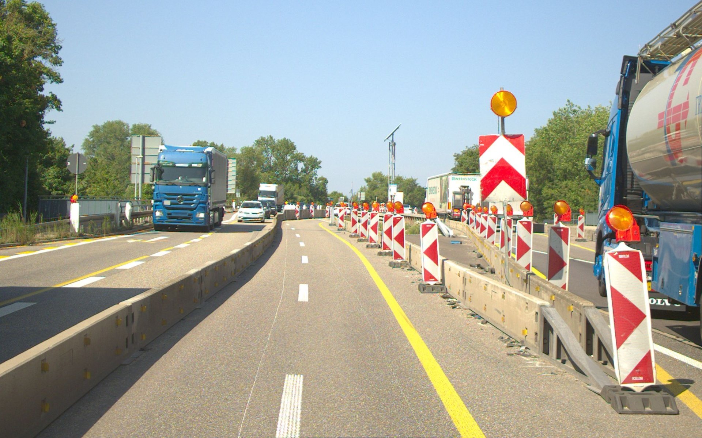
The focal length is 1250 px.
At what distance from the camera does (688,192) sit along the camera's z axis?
15.7 m

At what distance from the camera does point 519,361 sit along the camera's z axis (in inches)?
478

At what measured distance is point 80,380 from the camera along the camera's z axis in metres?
9.05

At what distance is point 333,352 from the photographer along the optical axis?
12.7 meters

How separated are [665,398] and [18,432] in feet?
15.4

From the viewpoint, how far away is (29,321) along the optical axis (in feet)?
50.8

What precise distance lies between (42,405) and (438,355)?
5.52 metres

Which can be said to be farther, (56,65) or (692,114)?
(56,65)

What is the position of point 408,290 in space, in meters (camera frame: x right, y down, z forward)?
(1.02, 1.30, 21.52)

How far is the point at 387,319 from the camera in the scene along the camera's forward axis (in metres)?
16.6

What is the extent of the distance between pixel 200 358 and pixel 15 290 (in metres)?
9.11

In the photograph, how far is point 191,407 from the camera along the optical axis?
9.31 meters

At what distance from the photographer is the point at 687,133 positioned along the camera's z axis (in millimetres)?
14184

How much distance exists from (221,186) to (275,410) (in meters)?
49.2

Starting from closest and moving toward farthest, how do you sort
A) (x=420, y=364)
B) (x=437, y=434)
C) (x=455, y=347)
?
(x=437, y=434) → (x=420, y=364) → (x=455, y=347)

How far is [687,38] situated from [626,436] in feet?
29.3

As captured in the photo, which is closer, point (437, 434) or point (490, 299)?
point (437, 434)

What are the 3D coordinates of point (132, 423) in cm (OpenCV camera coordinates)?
(-148, 143, 860)

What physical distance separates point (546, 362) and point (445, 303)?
685cm

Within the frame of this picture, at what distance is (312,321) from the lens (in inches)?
630

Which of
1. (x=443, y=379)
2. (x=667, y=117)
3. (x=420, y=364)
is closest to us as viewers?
(x=443, y=379)

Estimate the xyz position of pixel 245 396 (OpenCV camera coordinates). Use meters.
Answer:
(-0.81, 1.42, 9.83)

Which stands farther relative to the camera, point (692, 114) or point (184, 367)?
point (692, 114)
